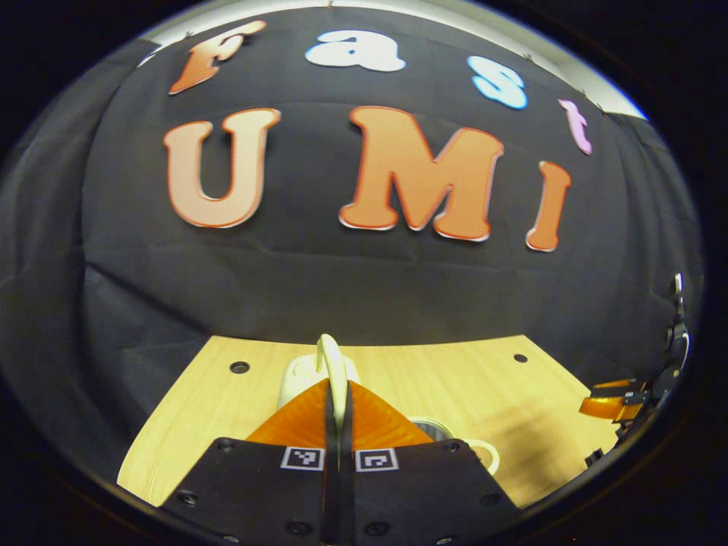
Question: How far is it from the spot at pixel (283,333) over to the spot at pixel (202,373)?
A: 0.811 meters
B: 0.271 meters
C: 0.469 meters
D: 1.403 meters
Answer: B: 0.271 meters

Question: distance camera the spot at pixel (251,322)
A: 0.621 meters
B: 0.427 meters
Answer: A: 0.621 meters

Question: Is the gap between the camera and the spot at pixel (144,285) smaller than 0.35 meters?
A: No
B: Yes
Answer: A: No

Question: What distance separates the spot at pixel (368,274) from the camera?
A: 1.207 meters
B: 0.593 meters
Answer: B: 0.593 meters

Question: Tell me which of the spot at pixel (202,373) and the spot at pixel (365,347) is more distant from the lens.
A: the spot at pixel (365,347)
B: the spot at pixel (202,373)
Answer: A: the spot at pixel (365,347)

